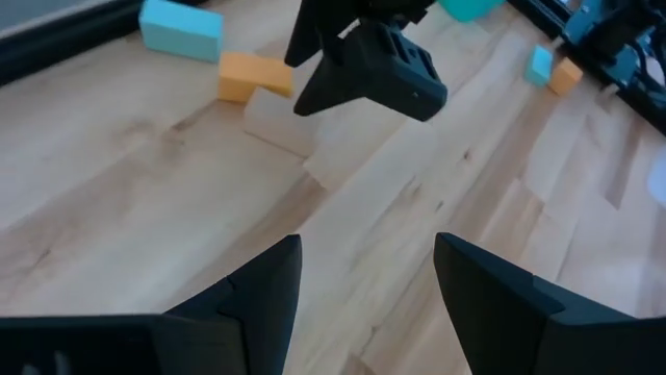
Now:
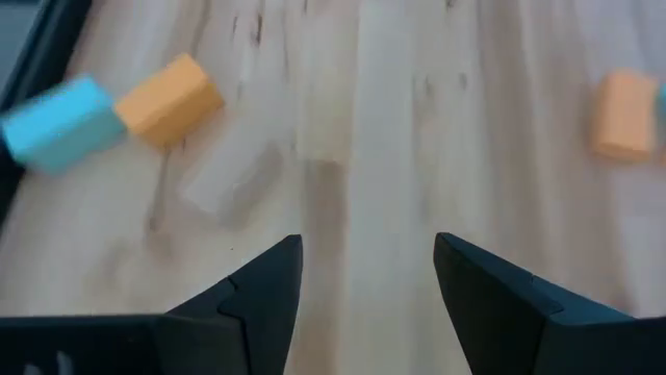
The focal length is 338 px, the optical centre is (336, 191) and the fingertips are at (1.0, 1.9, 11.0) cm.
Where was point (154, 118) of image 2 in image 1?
[238, 74]
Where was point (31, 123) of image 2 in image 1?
[167, 11]
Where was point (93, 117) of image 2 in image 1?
[203, 36]
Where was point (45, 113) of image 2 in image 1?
[179, 12]
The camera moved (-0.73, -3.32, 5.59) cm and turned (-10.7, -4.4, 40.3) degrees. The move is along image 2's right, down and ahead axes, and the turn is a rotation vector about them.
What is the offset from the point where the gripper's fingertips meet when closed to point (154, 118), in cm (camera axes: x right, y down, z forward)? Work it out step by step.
Match in image 1: (238, 74)
Lens distortion: small
Without the rotation = (238, 74) rotated by (10.7, 4.4, -40.3) degrees = (183, 97)
Shift in x = 183 - 154 = 29 px
Pixels from centre = 183 - 336 = -153 px
Depth = (focal length · move right - pixels from centre · move ahead) / shift = (338 · (-0.73) - (-153) · 5.59) / 29 = (-246.74 - (-855.27)) / 29 = 608.53 / 29 = 21.0 cm
Right of the camera = (x - centre x) · depth / focal length = (154 - 336) · 21.0 / 338 = -11.3 cm
Down from the camera = (y - centre y) · depth / focal length = (118 - 191) · 21.0 / 338 = -4.5 cm
From the fingertips = (right, down, depth) - fingertips = (-11.3, -4.5, 21.0) - (1.0, 1.9, 11.0) = (-12.3, -6.4, 10.0) cm
Would closing now pinch that exact spot? no
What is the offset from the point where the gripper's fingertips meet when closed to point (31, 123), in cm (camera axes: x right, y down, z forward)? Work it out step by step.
Match in image 1: (167, 11)
Lens distortion: small
Without the rotation = (167, 11) rotated by (10.7, 4.4, -40.3) degrees = (86, 95)
Shift in x = 86 - 31 = 55 px
Pixels from centre = 86 - 336 = -250 px
Depth = (focal length · move right - pixels from centre · move ahead) / shift = (338 · (-0.73) - (-250) · 5.59) / 55 = (-246.74 - (-1397.5)) / 55 = 1150.76 / 55 = 20.9 cm
Right of the camera ≈ -19.1 cm
Down from the camera ≈ -4.2 cm
From the fingertips = (right, down, depth) - fingertips = (-19.1, -4.2, 20.9) - (1.0, 1.9, 11.0) = (-20.1, -6.1, 9.9) cm
Would closing now pinch that exact spot? no
